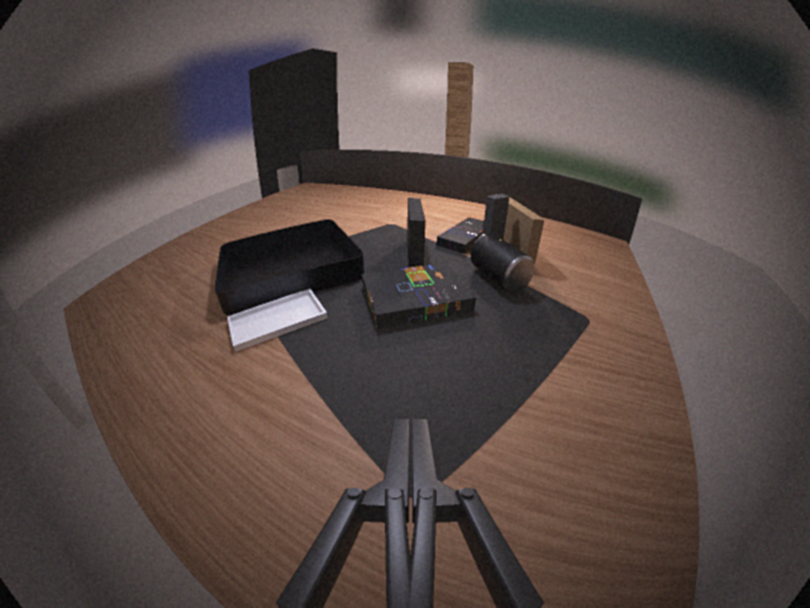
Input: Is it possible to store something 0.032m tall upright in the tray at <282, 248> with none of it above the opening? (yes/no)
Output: Yes
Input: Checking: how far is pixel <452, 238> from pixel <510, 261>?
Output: 0.203m
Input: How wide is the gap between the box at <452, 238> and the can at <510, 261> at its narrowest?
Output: 0.061m
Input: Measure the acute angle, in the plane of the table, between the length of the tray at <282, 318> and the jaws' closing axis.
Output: 34 degrees
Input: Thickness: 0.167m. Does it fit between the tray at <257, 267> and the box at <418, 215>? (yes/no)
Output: No
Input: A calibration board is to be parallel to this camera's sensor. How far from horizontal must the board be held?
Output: 55 degrees
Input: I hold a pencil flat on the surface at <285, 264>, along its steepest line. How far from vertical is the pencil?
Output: 90 degrees
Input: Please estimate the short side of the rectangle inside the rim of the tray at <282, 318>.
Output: 0.073m
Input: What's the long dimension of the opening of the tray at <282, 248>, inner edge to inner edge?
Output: 0.269m
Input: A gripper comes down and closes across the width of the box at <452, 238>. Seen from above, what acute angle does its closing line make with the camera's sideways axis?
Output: 34 degrees
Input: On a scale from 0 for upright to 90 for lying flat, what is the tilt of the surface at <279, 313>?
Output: 90 degrees
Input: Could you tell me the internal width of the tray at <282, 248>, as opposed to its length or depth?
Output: 0.232m
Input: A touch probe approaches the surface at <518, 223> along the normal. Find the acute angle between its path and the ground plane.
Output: 0 degrees
